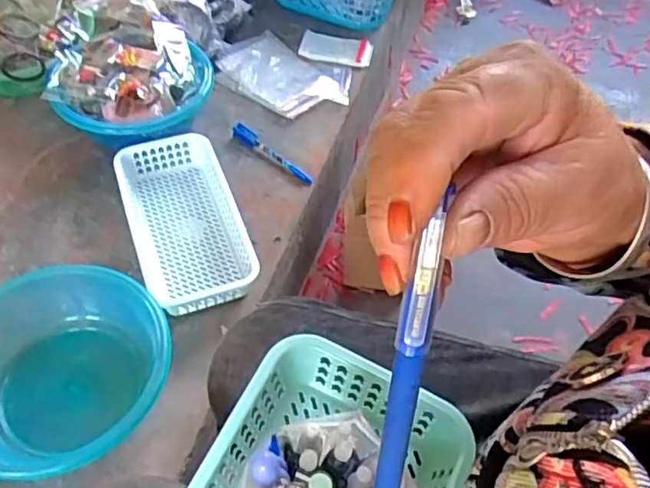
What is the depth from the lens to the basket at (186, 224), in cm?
78.4
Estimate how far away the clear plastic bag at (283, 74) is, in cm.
100.2
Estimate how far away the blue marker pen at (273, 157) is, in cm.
88.2
